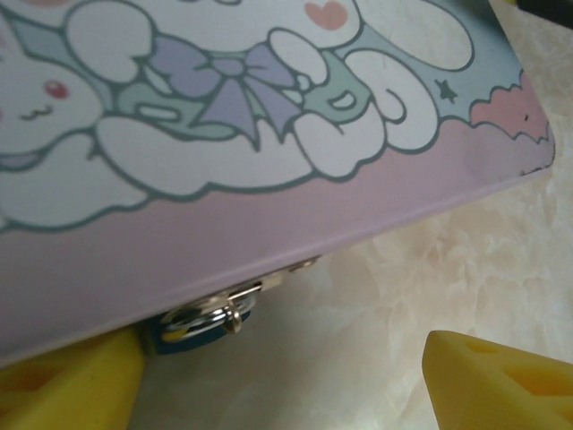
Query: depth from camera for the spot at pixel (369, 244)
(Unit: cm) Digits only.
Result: 14.7
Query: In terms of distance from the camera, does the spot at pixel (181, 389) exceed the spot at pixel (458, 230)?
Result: no
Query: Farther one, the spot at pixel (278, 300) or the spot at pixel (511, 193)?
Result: spot at pixel (511, 193)
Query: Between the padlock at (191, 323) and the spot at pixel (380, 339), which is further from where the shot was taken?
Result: spot at pixel (380, 339)
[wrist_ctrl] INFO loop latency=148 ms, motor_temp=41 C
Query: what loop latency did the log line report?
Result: 148 ms
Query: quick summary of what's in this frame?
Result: A pastel box with cartoon bunny artwork and a metal clasp sits on a pale marbled surface, with yellow gripper fingers at the bottom edge.
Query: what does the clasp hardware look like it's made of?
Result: Shiny metal
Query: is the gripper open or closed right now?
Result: Open
